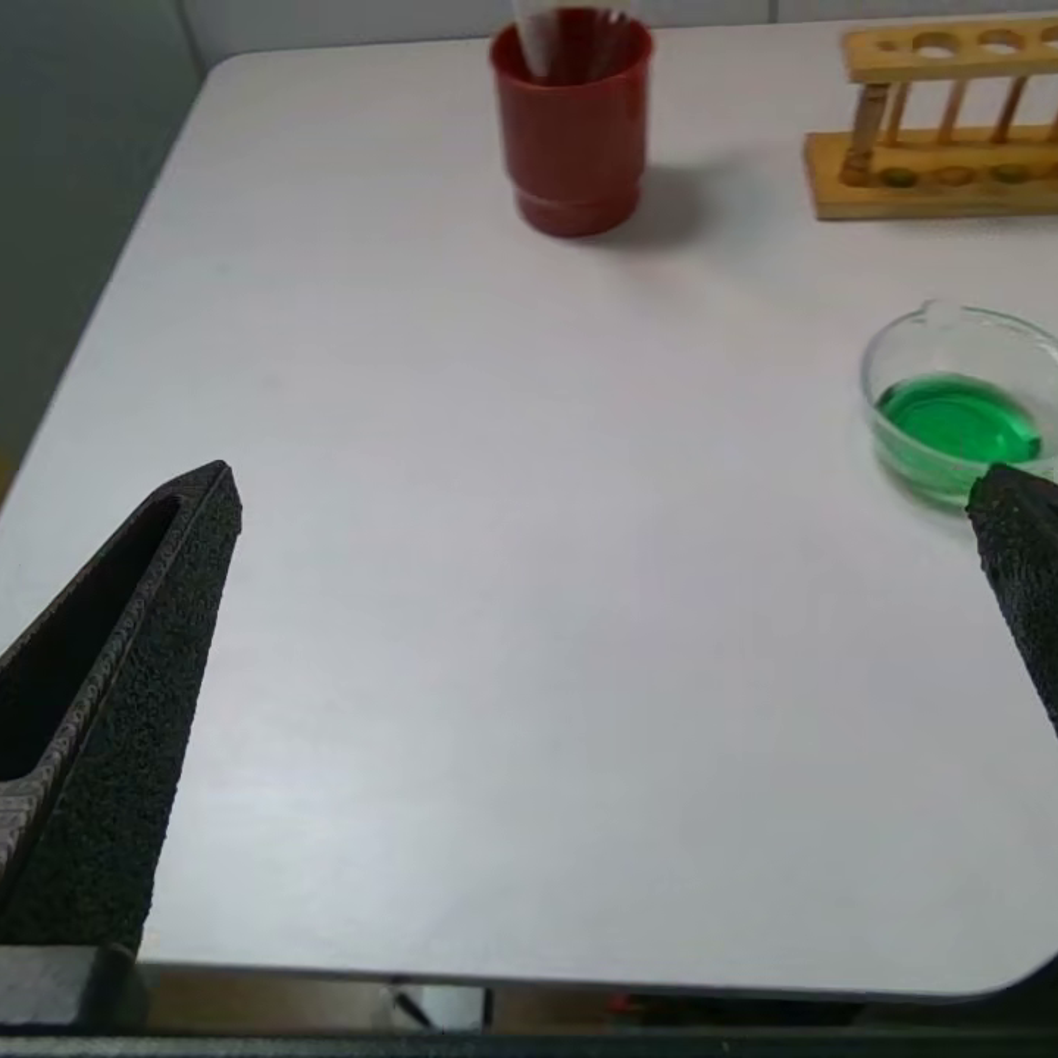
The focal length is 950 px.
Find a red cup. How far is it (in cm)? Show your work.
Pixel: (572, 122)
Endpoints: (500, 121), (645, 121)
Size in pixels = 645 - 500 = 145 px
Real size: about 7.2 cm
Distance from the camera = focal length * real size / size in pixels = 950 * 7.2 / 145 = 47.2 cm
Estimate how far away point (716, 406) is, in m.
0.436
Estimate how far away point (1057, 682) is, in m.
0.105
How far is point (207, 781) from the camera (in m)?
0.351
